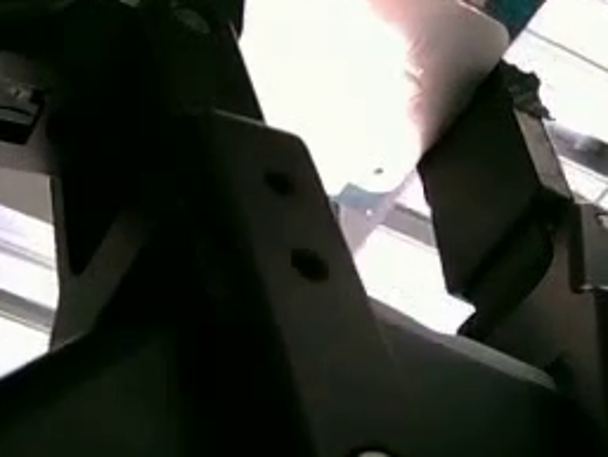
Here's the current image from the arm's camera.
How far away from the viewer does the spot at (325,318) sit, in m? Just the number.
0.076
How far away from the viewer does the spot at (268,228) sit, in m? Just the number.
0.081
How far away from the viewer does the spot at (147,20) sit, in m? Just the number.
0.108
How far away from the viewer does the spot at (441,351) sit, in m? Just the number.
0.089
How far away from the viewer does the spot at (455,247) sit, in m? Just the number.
0.146
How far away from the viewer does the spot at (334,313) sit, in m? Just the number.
0.077
